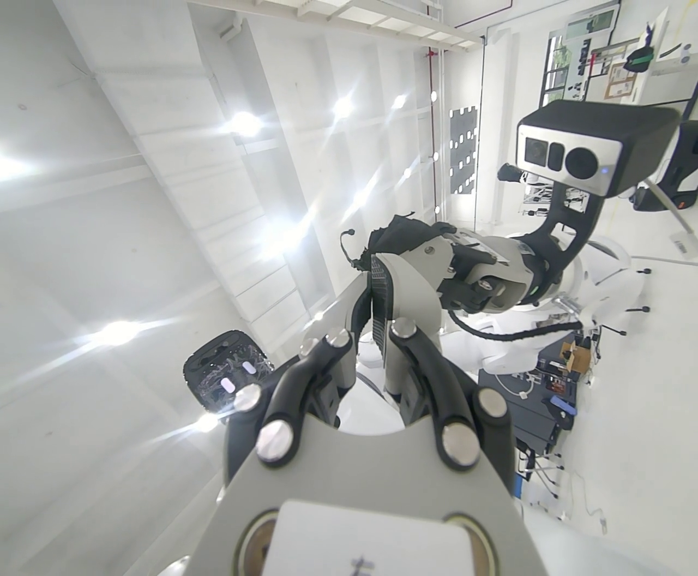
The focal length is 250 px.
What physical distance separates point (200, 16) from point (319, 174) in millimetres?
1724

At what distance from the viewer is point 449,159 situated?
19.503ft

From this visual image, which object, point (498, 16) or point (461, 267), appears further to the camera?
point (498, 16)

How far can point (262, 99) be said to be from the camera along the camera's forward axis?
8.522ft

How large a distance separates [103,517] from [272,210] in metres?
3.362

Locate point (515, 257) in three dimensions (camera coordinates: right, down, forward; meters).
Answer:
(0.122, -0.010, 0.204)

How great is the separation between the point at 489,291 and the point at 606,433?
2.279 metres

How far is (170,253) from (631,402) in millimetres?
3821

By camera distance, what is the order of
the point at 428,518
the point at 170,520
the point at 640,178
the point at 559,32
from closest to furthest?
the point at 428,518, the point at 640,178, the point at 170,520, the point at 559,32

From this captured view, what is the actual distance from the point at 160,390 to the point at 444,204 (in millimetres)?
6485

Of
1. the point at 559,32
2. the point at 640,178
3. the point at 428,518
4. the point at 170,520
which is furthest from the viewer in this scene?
the point at 559,32

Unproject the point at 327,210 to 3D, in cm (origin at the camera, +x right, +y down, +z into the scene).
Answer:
(-63.0, -86.8, 359.3)

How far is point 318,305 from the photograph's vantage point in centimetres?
399.2

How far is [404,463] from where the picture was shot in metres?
0.058

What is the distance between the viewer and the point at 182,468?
9.065 feet

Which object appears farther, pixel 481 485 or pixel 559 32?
pixel 559 32

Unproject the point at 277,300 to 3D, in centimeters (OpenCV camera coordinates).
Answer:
(-120.5, 40.1, 316.7)

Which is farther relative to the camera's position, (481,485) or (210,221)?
(210,221)

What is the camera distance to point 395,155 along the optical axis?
4710 millimetres

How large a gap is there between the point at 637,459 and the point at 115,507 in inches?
163.37

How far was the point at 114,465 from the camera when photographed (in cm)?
220.8

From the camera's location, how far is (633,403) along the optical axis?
1.499 m

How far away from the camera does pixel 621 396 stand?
5.357 ft
